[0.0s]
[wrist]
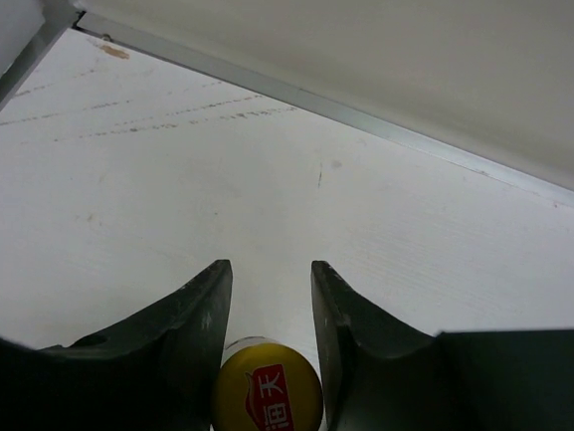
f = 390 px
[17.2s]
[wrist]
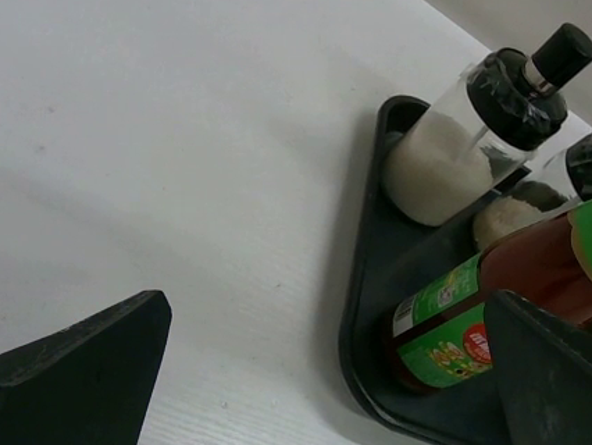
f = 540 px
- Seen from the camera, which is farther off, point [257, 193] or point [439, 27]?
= point [439, 27]
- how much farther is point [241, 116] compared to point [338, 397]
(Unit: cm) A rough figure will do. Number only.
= 6
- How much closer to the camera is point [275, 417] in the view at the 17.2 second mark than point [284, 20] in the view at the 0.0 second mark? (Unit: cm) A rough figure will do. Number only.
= 10
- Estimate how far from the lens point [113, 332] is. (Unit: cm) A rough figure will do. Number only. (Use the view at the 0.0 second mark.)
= 8
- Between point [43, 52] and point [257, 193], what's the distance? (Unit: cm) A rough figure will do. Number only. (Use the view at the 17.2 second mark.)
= 13
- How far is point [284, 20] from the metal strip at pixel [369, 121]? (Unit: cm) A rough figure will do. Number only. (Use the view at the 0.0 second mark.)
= 12
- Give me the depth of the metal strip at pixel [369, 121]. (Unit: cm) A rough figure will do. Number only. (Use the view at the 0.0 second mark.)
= 39
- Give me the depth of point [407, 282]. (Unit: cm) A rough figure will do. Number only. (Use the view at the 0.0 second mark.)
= 33
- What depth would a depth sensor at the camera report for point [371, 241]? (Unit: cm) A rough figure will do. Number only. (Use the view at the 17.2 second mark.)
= 33
